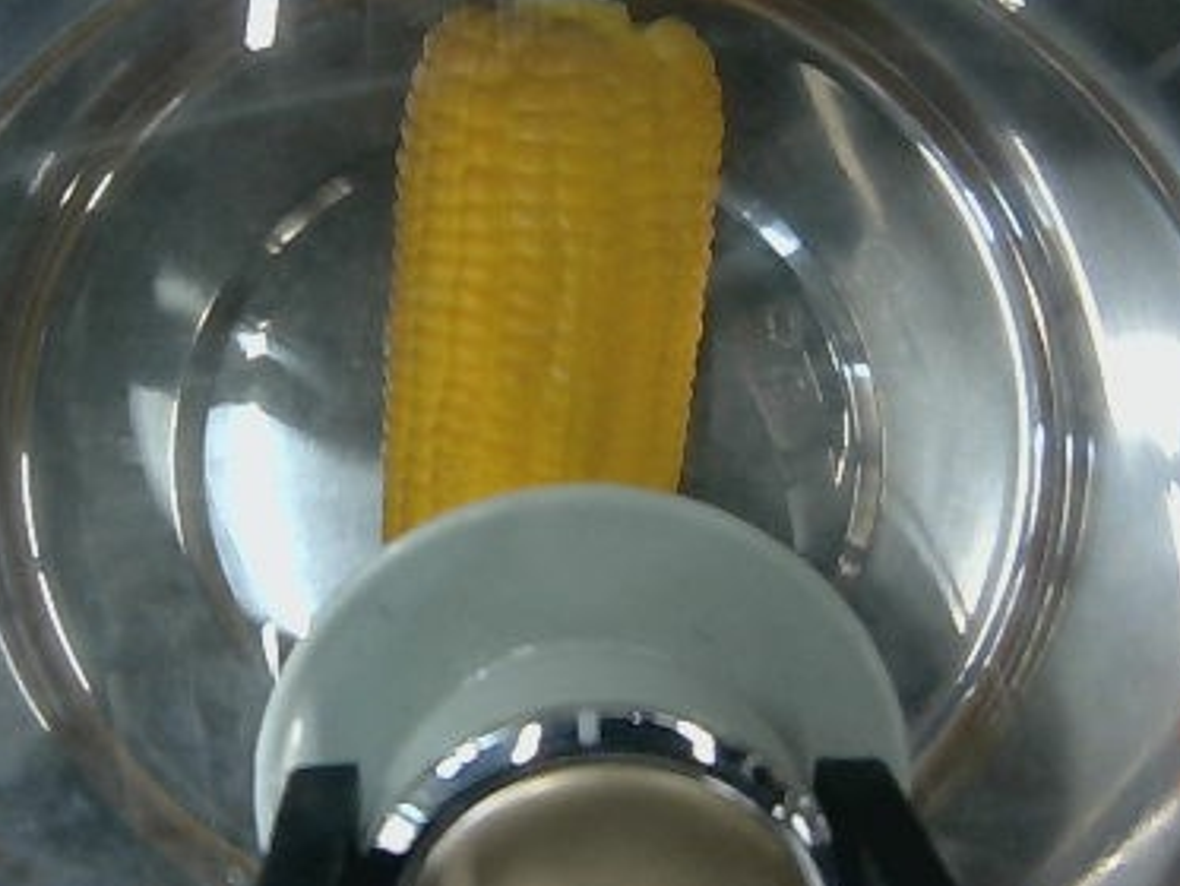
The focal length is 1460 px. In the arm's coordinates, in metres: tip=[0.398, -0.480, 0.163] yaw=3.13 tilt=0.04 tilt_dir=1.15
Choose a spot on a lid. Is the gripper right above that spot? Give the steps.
Lid: pixel (1089, 355)
Where the gripper would land: (586, 840)
Offset right in the image ≈ 0.088 m
Offset up in the image ≈ 0.038 m
Image right, in the arm's axes = (cos(yaw), sin(yaw)) = (cos(3.13), sin(3.13)) = (-1.000, 0.012)
Image up, in the arm's axes = (-sin(yaw), cos(yaw)) = (-0.012, -1.000)
Move = offset right × image right + offset up × image up = 0.088 × (-1.000, 0.012) + 0.038 × (-0.012, -1.000) = (-0.088, -0.037) m
New position = tip + move = (0.398, -0.480) + (-0.088, -0.037) = (0.310, -0.517) m
Distance to move = √((-0.088)² + (-0.037)²) = 0.095 m
Lined up (within 0.02 m)? 0.095 ≥ 0.02, so no
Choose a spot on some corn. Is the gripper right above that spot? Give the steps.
Corn: pixel (564, 124)
Where the gripper would land: (586, 840)
Offset right in the image ≈ 0.001 m
Offset up in the image ≈ 0.077 m
Image right, in the arm's axes = (cos(yaw), sin(yaw)) = (cos(3.13), sin(3.13)) = (-1.000, 0.012)
Image up, in the arm's axes = (-sin(yaw), cos(yaw)) = (-0.012, -1.000)
Move = offset right × image right + offset up × image up = 0.001 × (-1.000, 0.012) + 0.077 × (-0.012, -1.000) = (-0.002, -0.077) m
New position = tip + move = (0.398, -0.480) + (-0.002, -0.077) = (0.396, -0.557) m
Distance to move = √((-0.002)² + (-0.077)²) = 0.077 m
Lined up (within 0.02 m)? 0.077 ≥ 0.02, so no
